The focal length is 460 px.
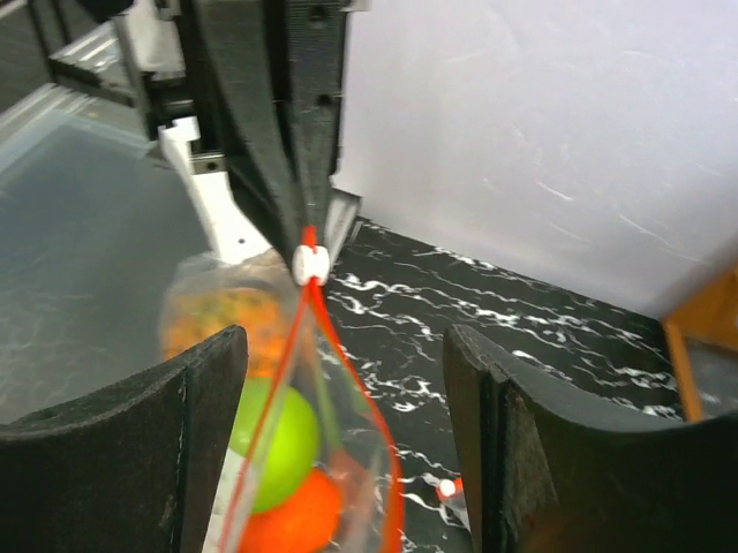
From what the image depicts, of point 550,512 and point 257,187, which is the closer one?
point 550,512

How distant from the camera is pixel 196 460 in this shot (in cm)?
10.3

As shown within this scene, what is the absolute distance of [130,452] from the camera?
73 mm

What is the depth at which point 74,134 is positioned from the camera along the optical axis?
0.726 meters

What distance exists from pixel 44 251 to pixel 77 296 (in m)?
0.090

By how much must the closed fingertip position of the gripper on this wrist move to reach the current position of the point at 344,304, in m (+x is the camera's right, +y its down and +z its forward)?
(-0.027, 0.016, 0.479)

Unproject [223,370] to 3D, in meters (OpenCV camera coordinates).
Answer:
(-0.040, 0.024, 0.123)

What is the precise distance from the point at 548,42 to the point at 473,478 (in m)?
0.525

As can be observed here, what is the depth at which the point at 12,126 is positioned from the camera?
2.329ft

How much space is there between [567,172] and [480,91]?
0.164 metres

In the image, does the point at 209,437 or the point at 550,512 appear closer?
the point at 550,512

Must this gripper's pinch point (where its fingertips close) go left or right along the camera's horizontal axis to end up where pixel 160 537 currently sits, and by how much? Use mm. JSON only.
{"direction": "left", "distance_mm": 32}

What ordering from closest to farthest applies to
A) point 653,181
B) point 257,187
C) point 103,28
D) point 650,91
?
point 257,187 → point 650,91 → point 653,181 → point 103,28

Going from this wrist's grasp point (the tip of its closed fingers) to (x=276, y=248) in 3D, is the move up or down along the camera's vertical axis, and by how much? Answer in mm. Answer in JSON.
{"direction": "up", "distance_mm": 32}

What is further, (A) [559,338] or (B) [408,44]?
(A) [559,338]

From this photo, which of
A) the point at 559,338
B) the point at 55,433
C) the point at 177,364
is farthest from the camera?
the point at 559,338

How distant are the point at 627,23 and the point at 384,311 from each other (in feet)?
1.412

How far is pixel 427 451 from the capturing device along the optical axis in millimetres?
529

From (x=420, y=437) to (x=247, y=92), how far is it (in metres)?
0.457

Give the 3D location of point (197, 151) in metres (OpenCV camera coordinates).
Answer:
(-0.086, -0.065, 0.227)

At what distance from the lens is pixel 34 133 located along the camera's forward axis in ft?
2.332

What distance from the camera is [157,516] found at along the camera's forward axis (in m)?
0.083

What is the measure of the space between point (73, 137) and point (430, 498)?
75.2cm

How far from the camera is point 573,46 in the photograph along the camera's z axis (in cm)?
49.5

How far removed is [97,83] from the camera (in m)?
0.796

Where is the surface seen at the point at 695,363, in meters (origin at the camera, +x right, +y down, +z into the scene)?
(0.497, 0.126, 0.684)

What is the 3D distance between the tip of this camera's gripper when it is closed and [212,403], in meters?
0.050
